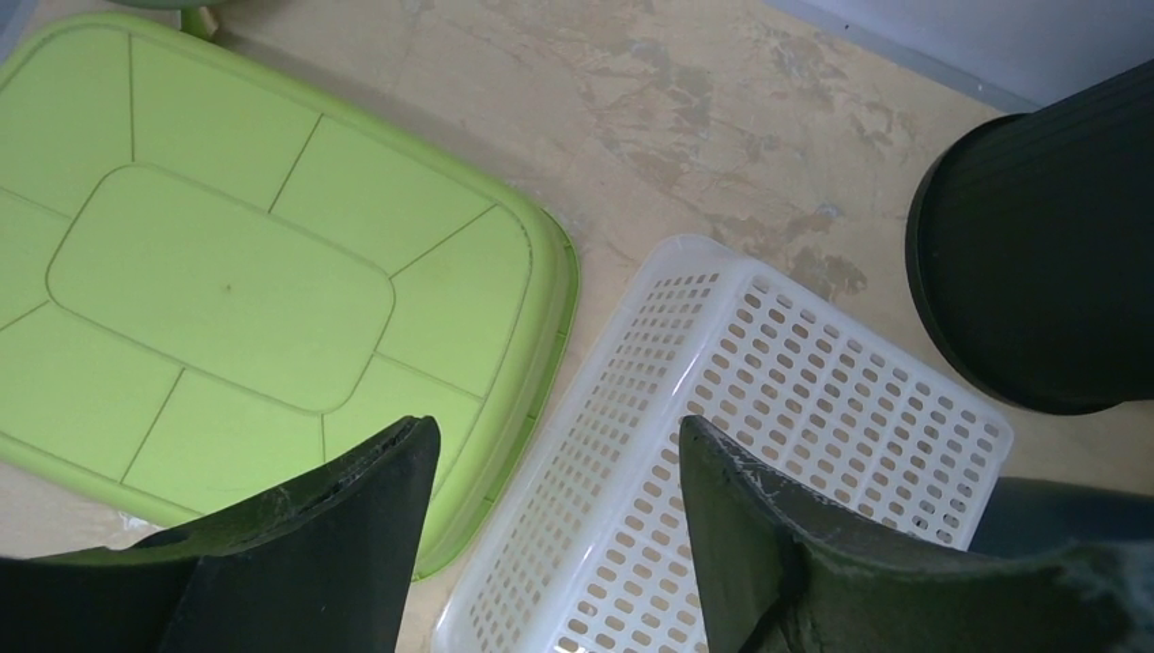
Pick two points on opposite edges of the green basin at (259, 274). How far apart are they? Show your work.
Real size ≈ 23.9 cm
Edges: (155, 521), (329, 96)
Size in pixels = sqrt((329 - 155)^2 + (521 - 96)^2) = 459 px
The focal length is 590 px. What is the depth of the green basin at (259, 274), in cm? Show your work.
Depth = focal length * real size / size in pixels = 590 * 23.9 / 459 = 30.7 cm
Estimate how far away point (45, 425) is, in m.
0.288
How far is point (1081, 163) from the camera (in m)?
0.332
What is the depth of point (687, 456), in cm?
13.6
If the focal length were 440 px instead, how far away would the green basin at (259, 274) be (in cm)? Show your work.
Depth = focal length * real size / size in pixels = 440 * 23.9 / 459 = 22.9 cm
